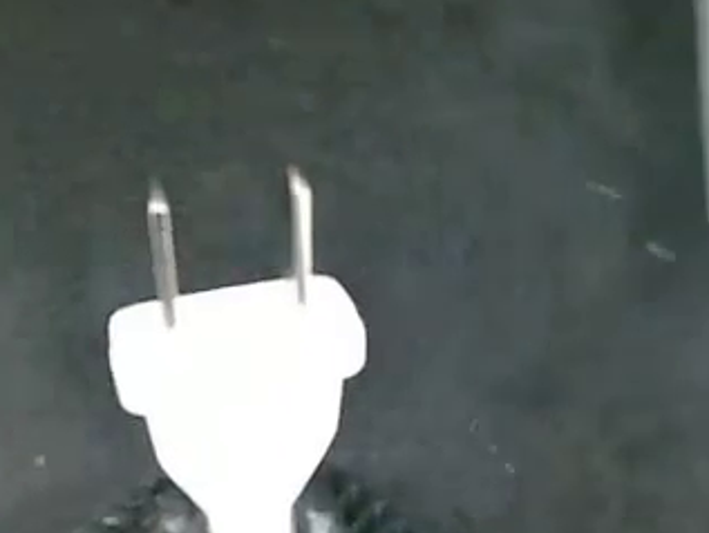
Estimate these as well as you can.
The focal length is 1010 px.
1. camera to the spot at [50, 240] distance pls
A. 22.0 cm B. 11.9 cm
B. 11.9 cm
2. camera to the spot at [508, 379] distance pls
A. 24.6 cm B. 13.1 cm C. 46.1 cm
B. 13.1 cm
3. camera to the spot at [309, 90] distance pls
A. 6.3 cm B. 1.9 cm C. 3.5 cm D. 11.5 cm
D. 11.5 cm
4. camera to the white two-prong plug at [235, 361] distance pls
A. 19.4 cm B. 11.0 cm
B. 11.0 cm
5. camera to the spot at [365, 466] distance pls
A. 20.4 cm B. 13.4 cm
B. 13.4 cm
6. camera to the spot at [186, 16] distance pls
A. 3.2 cm B. 11.1 cm C. 5.9 cm D. 1.7 cm
B. 11.1 cm
7. How far away from the viewer does the spot at [452, 133] sit?
A. 6.1 cm B. 11.9 cm
B. 11.9 cm
